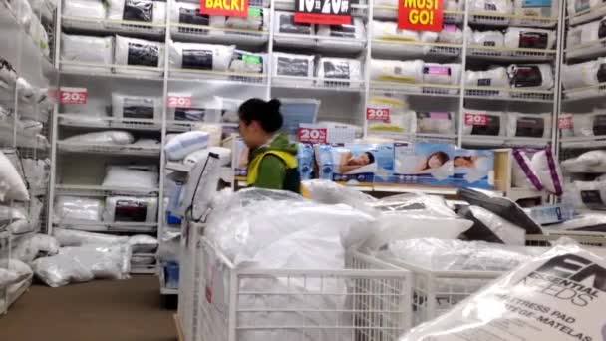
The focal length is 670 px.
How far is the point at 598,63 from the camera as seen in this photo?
16.4 ft

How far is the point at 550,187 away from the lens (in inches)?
132

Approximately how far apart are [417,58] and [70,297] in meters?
3.48

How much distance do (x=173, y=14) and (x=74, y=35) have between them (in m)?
0.82

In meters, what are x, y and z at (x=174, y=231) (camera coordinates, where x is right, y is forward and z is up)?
(-0.77, 4.05, -0.37)

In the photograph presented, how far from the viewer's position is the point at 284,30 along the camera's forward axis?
17.7 ft

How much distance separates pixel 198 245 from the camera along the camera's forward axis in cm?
217

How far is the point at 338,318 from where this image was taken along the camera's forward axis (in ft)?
3.82

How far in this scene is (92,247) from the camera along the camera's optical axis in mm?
5082

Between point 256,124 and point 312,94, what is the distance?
313 cm

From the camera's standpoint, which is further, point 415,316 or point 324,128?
point 324,128

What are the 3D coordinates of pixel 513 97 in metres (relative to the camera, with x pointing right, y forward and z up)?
(1.77, 5.66, 0.61)

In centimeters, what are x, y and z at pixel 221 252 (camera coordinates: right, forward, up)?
(-15, 127, -15)

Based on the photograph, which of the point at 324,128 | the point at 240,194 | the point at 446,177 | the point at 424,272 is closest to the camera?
the point at 424,272

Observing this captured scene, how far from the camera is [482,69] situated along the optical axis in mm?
6086

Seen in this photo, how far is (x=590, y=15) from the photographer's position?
5273 millimetres

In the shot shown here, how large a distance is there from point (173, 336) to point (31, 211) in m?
1.67

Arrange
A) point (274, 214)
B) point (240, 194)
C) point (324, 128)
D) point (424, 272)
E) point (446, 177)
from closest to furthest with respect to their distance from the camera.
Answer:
point (424, 272) < point (274, 214) < point (240, 194) < point (446, 177) < point (324, 128)

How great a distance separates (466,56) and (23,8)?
3621 millimetres

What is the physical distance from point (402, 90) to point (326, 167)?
86.0 inches

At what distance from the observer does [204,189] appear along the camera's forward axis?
8.99 feet

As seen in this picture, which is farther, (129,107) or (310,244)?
(129,107)
